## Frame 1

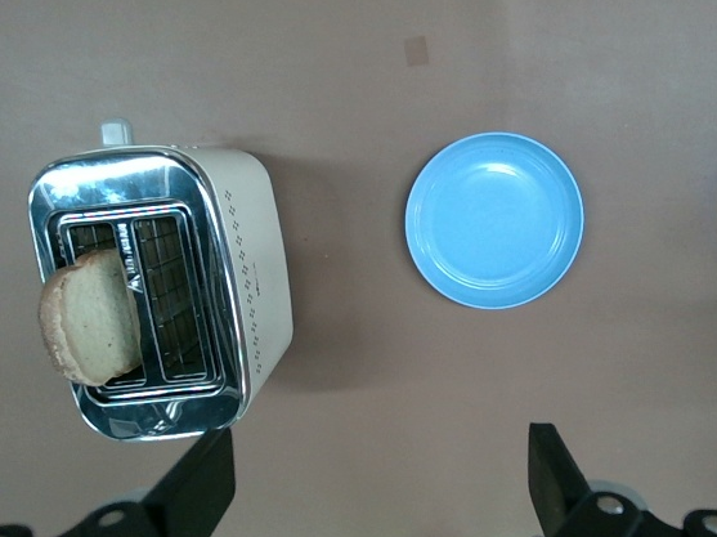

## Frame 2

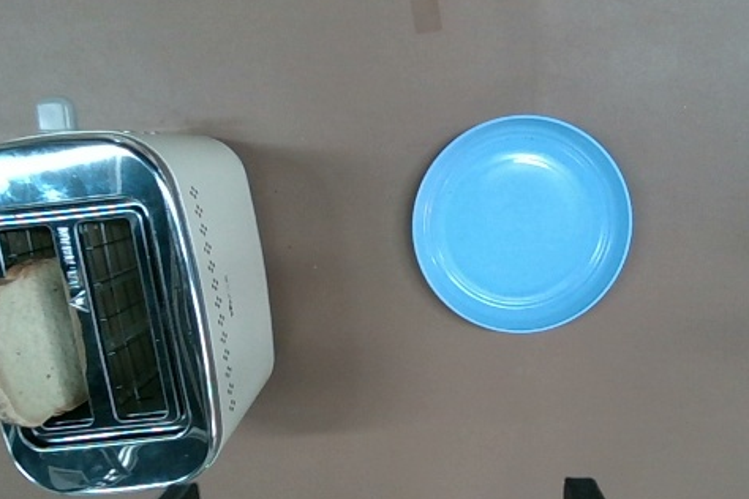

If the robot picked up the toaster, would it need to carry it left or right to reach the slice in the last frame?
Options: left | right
left
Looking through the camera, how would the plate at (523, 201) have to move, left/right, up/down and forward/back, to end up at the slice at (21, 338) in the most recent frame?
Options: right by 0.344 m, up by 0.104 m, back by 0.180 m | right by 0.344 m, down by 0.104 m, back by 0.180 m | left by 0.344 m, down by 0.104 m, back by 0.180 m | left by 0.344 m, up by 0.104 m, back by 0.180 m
left by 0.344 m, down by 0.104 m, back by 0.180 m
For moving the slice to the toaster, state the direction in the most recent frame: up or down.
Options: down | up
up
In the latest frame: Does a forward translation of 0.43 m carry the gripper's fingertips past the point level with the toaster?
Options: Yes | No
Yes
